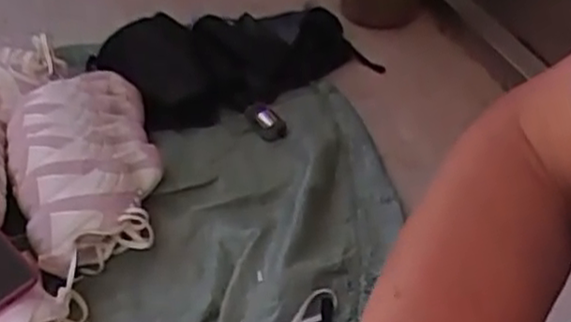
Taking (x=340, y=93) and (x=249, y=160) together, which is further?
(x=340, y=93)

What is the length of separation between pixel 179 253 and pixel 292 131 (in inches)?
11.70

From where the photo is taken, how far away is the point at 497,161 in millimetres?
325

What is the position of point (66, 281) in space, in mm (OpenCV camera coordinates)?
(-282, 154, 916)

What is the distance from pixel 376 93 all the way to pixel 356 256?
435mm

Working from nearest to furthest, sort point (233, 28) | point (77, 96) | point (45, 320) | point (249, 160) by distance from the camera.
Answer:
point (45, 320) → point (77, 96) → point (249, 160) → point (233, 28)

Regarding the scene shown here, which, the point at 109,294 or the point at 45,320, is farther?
the point at 109,294

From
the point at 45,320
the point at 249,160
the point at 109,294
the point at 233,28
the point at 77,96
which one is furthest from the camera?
the point at 233,28

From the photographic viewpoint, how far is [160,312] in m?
0.94

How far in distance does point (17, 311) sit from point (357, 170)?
0.53 m

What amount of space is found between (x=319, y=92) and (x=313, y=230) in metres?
0.35

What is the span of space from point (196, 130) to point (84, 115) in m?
0.23

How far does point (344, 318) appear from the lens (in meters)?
0.92

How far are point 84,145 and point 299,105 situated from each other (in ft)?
1.29

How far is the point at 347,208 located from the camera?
1.03m

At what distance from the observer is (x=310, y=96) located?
1.26m

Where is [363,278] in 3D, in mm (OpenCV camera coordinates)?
(99, 150, 928)

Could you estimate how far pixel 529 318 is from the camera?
0.33 meters

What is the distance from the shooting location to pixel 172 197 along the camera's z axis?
1.05m

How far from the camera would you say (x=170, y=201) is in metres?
1.04

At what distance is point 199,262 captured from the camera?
1.02 m

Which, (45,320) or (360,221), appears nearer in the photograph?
(45,320)

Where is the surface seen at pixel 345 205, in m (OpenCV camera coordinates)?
(0.086, 0.063, 1.041)
